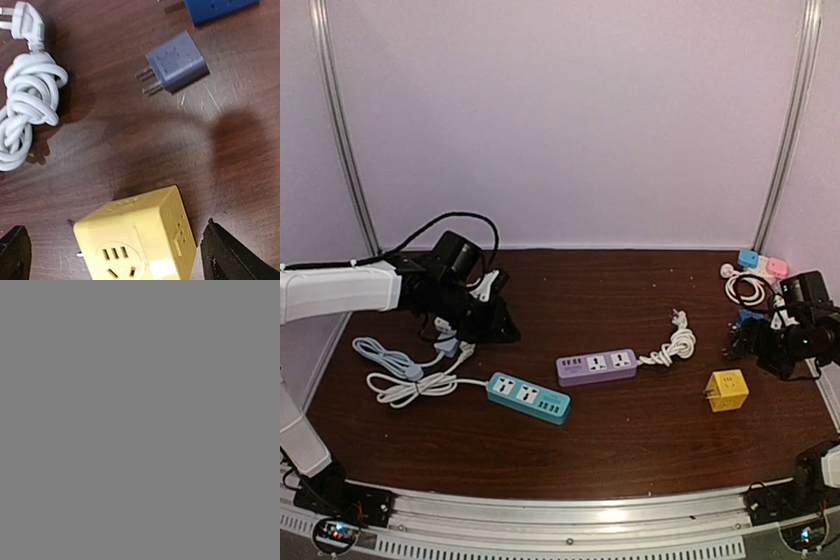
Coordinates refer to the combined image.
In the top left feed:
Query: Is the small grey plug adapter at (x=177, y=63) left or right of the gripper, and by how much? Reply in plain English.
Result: The side offset from the fingertips to the small grey plug adapter at (x=177, y=63) works out to 4.0 centimeters to the right.
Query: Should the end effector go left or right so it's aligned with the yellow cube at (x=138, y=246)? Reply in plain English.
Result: Measured against the claw, the yellow cube at (x=138, y=246) lies right.
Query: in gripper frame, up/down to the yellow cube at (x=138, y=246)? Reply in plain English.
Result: Looking through the wrist camera, the vertical separation between the gripper's forward line and the yellow cube at (x=138, y=246) is 3.6 centimeters down.
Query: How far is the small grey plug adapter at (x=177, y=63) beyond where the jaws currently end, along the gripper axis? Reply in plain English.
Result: Projected onto the approach axis, the distance from the fingertips to the small grey plug adapter at (x=177, y=63) comes to 9.2 centimeters.
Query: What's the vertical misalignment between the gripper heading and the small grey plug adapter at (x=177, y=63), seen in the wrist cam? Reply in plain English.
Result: In the eye-in-hand camera, the up/down gap between the gripper's aim and the small grey plug adapter at (x=177, y=63) is 5.0 centimeters up.
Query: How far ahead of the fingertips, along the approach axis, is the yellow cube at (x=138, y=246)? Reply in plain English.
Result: Along where the gripper points, the separation between its tips and the yellow cube at (x=138, y=246) is 2.3 centimeters.
